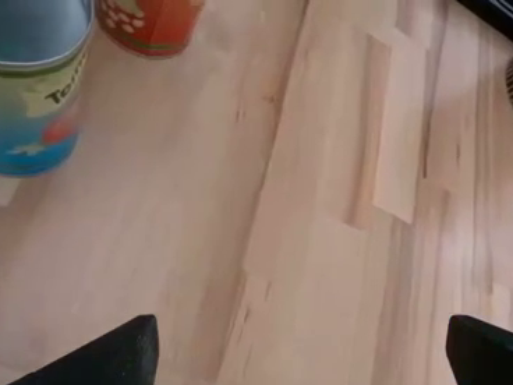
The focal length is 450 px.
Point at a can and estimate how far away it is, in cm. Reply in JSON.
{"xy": [148, 25], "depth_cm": 28.5}
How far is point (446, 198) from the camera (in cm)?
41.2
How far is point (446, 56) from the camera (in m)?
0.479
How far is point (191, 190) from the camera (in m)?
0.299
